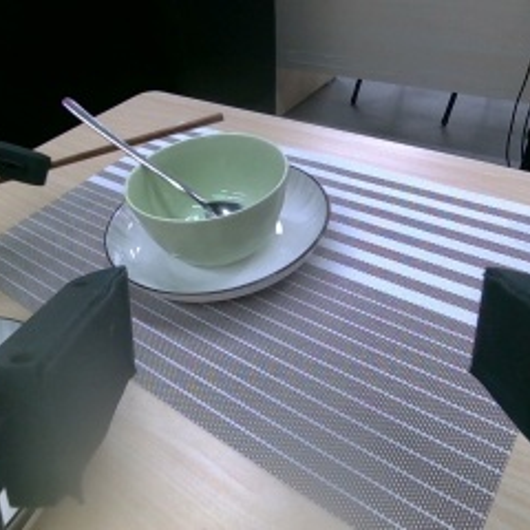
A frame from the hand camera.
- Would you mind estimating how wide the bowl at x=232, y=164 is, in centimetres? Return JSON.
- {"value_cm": 11.6}
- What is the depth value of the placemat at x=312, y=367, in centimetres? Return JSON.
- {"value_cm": 30.2}
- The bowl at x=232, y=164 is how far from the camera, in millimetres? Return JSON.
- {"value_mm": 402}
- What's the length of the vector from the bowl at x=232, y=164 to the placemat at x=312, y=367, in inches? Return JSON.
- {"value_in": 7.4}
